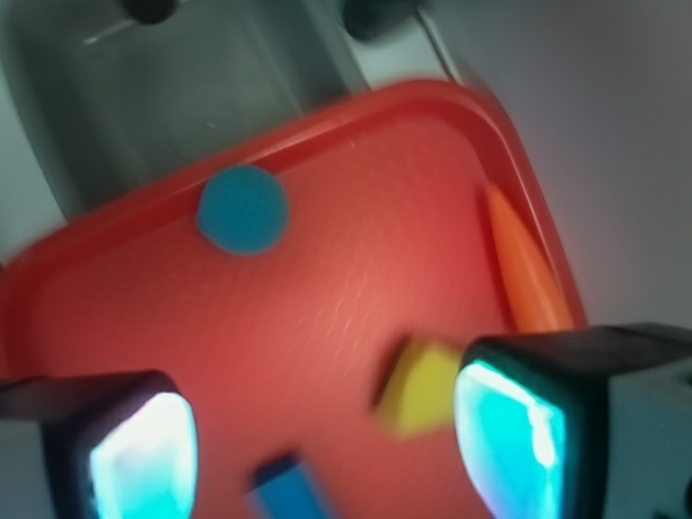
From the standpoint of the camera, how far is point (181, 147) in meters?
0.19

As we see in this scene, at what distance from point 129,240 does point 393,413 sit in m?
0.17

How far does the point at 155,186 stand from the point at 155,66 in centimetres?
6.6

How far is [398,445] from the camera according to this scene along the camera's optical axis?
213mm

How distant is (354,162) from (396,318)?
0.09 m

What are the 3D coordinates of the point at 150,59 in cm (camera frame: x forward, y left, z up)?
(18.1, 10.2, 10.6)

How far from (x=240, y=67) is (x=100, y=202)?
0.10 meters

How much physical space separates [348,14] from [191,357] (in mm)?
207

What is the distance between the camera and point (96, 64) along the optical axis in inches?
6.86

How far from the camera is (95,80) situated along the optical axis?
0.573ft

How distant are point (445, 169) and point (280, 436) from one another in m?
0.18

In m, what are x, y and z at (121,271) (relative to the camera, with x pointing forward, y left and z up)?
(0.178, 0.115, -0.006)

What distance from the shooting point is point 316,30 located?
199 mm

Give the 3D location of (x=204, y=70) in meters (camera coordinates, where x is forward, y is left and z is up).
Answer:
(0.187, 0.075, 0.101)

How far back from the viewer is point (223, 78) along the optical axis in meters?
0.19

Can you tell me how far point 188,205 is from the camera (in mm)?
182

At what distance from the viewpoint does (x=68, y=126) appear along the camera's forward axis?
174 millimetres

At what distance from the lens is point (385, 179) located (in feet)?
0.68
